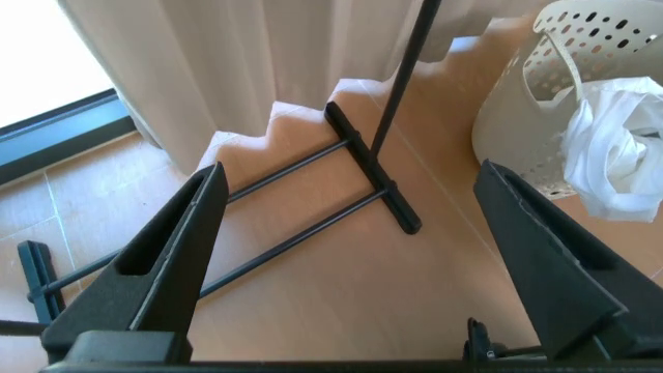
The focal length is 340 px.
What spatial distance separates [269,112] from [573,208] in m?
0.806

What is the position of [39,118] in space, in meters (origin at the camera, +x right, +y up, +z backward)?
(-0.660, 0.152, -0.762)

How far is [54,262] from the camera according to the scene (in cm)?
69.6

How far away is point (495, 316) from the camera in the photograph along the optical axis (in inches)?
28.67

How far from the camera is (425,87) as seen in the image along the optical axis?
98.5 cm

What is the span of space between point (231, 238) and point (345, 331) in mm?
317

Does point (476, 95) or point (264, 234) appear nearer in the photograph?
point (264, 234)

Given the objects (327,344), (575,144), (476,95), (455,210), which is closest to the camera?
(575,144)

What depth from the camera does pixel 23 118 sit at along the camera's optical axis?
0.752 meters

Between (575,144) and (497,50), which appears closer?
(575,144)

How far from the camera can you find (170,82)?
1.940 ft

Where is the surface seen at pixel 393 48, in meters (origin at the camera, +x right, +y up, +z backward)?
(0.157, 0.339, -0.832)

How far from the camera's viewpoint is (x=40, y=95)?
29.40 inches

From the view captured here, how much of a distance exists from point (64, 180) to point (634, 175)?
3.699 feet

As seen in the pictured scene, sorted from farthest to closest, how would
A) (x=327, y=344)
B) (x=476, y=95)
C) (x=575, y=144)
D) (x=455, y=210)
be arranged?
(x=476, y=95) > (x=455, y=210) > (x=327, y=344) > (x=575, y=144)

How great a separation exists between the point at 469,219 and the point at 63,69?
989 mm

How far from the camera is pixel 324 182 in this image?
833 millimetres

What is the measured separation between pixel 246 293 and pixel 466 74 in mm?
873

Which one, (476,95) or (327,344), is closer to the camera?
(327,344)

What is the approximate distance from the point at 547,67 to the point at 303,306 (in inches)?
33.31

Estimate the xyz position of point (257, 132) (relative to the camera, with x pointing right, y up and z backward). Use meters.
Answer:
(-0.172, 0.128, -0.807)

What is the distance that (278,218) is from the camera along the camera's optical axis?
78.5 centimetres

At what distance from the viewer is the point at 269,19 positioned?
64.7 centimetres
